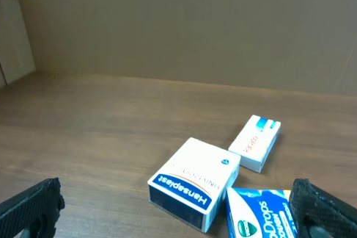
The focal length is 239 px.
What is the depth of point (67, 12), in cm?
59.3
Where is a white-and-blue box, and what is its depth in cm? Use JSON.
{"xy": [195, 179], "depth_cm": 28.3}
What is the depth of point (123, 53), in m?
0.621
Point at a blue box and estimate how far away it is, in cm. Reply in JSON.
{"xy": [261, 212], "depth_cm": 25.4}
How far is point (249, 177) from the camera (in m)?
0.338
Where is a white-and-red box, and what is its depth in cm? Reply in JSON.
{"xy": [255, 142], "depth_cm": 36.7}
